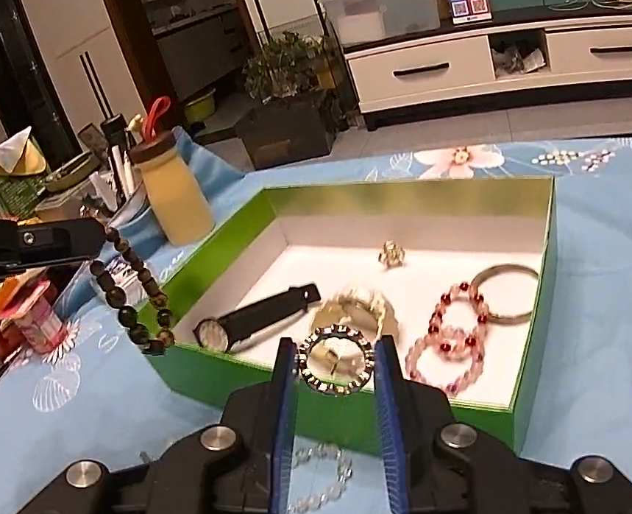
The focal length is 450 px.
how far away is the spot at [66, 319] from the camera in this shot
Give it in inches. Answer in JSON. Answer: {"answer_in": 20.0}
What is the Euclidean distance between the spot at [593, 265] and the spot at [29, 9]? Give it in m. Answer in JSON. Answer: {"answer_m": 3.546}
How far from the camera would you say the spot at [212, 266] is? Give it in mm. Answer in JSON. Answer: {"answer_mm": 390}
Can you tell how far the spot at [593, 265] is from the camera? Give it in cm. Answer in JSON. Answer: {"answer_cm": 30.8}
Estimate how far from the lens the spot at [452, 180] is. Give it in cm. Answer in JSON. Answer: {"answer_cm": 33.9}
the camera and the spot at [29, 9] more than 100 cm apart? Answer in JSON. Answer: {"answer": true}
